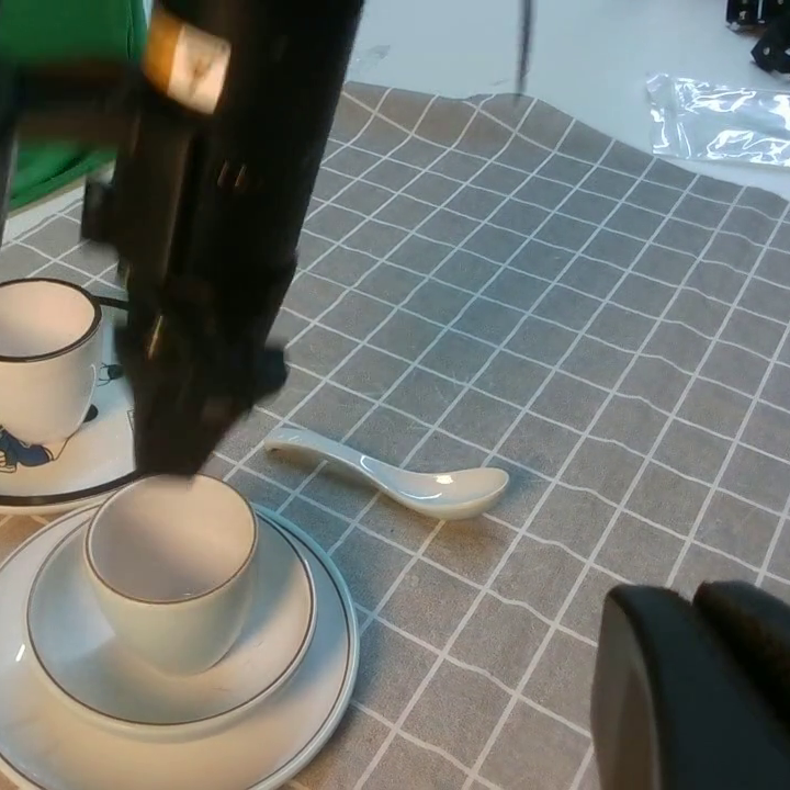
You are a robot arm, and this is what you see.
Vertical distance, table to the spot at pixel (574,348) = 0.00 metres
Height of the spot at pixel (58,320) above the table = 0.07 metres
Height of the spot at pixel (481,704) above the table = 0.00 metres
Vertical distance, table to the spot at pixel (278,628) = 0.02 metres
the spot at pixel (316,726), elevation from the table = 0.02 metres
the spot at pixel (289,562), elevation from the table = 0.02 metres
